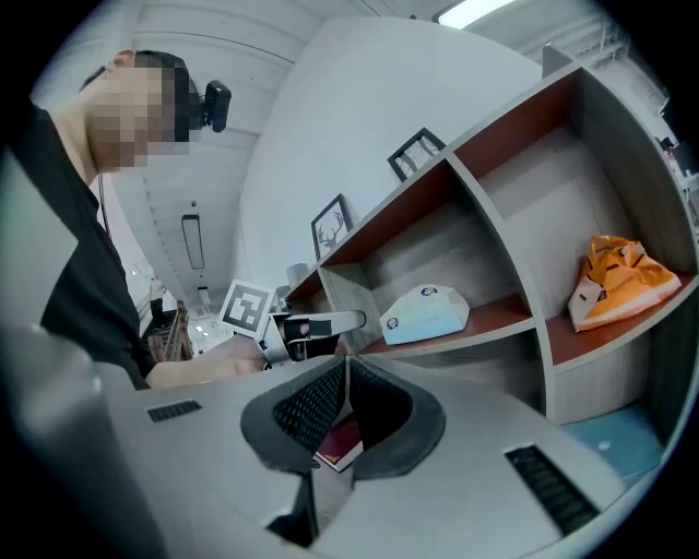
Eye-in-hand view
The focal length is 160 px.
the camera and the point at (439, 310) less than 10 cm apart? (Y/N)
N

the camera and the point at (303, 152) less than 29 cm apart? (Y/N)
N

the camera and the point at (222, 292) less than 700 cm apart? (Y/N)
Y

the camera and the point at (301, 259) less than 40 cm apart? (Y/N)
N

